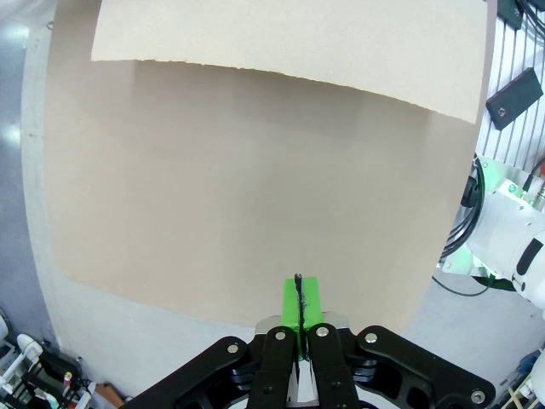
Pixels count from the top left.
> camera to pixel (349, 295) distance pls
About 41.5 centimeters.
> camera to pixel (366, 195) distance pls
About 36.3 centimeters.
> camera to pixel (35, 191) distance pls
About 138.6 centimeters.
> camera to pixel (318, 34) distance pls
About 18.6 centimeters.
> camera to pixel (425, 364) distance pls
About 8.2 centimeters.
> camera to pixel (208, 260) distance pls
About 40.9 centimeters.
